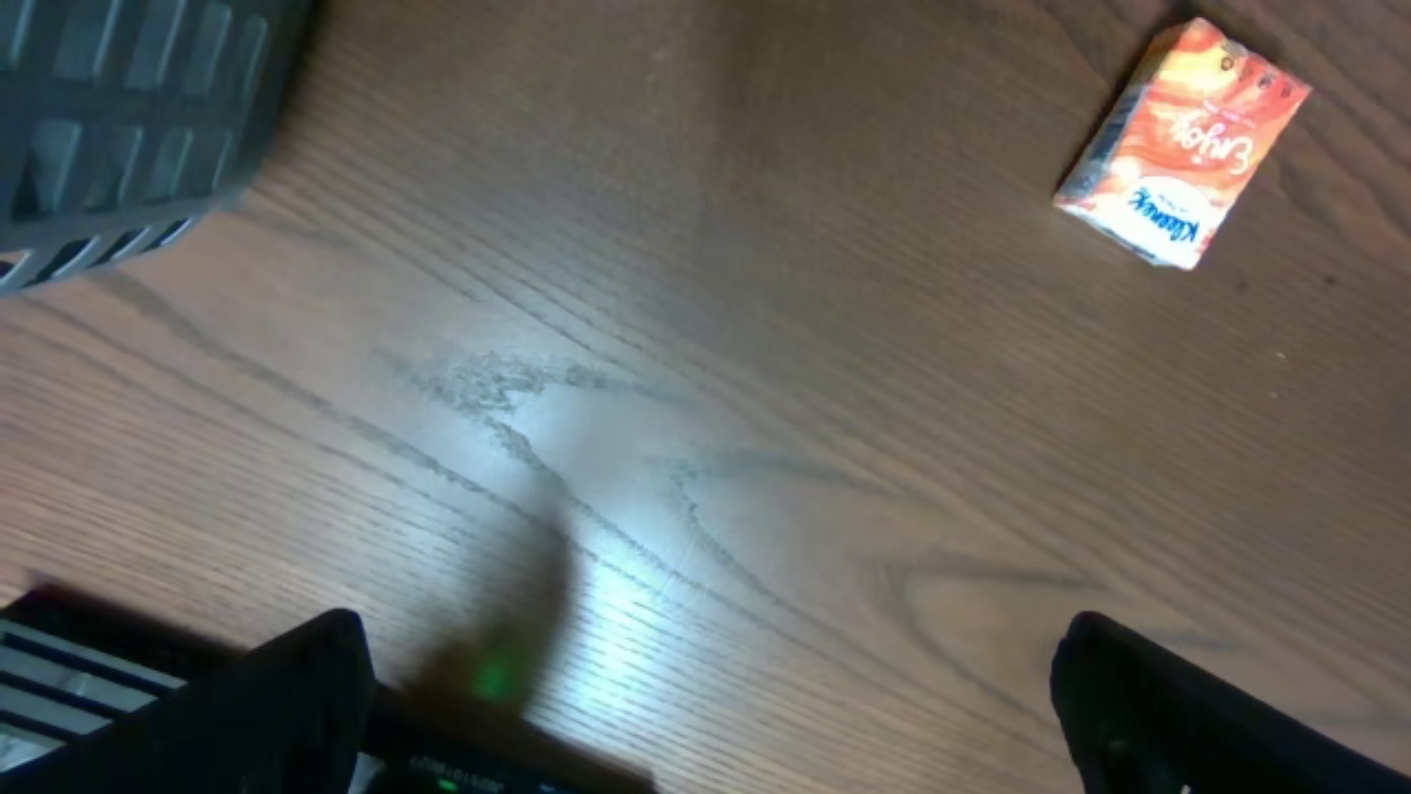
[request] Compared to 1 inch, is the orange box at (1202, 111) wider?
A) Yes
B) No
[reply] A
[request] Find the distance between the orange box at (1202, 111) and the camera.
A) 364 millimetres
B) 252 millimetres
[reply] B
